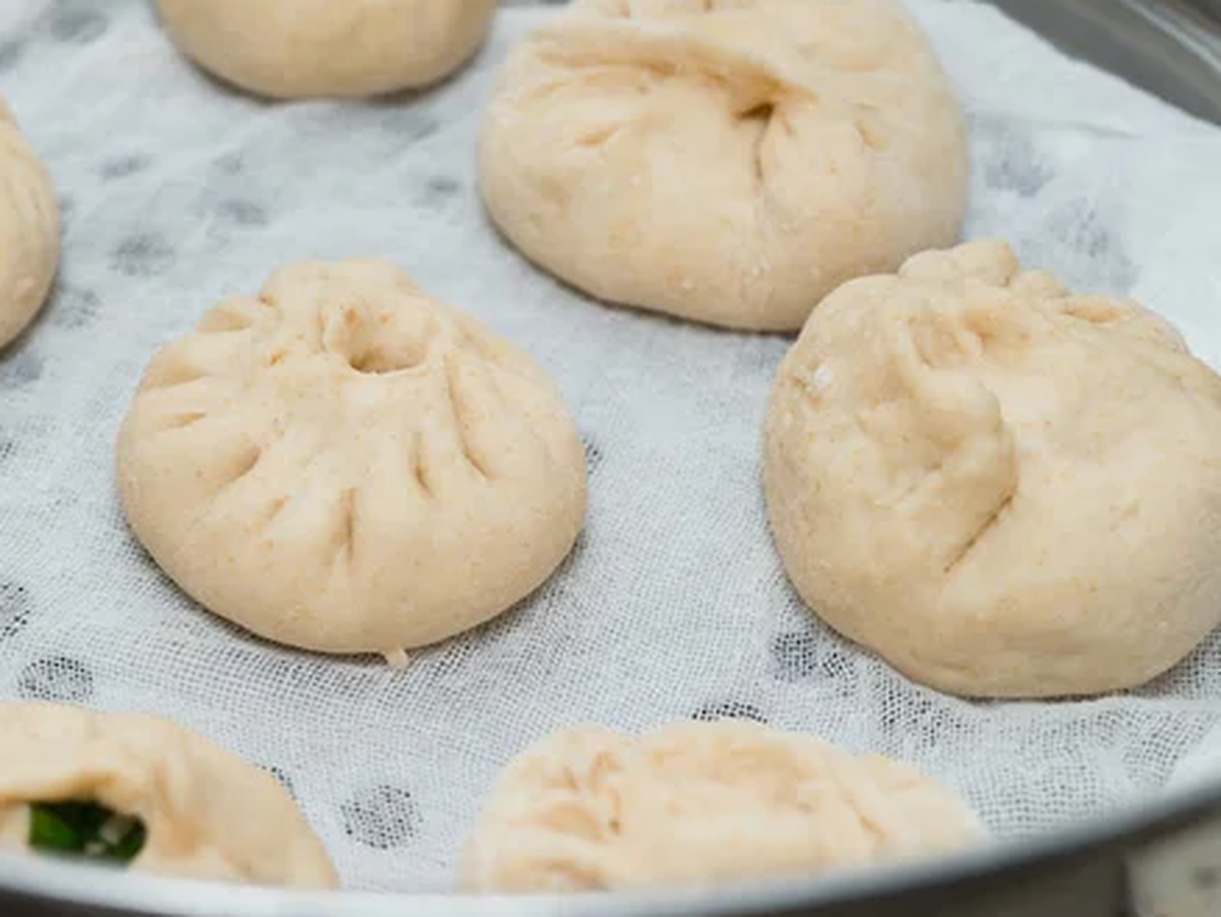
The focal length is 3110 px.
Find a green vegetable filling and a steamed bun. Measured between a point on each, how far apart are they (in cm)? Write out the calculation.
Green vegetable filling: at (87, 831), depth: about 45.9 cm
Steamed bun: at (701, 812), depth: about 46.0 cm
Difference across the image: about 9.1 cm
Depth difference = 46.0 - 45.9 = 0.1 cm
Total distance = sqrt(difference across the image^2 + depth difference^2) = sqrt(9.1^2 + 0.1^2) = 9.1 cm
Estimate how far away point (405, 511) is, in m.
0.52
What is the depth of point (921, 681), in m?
0.53
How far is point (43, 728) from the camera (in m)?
0.47
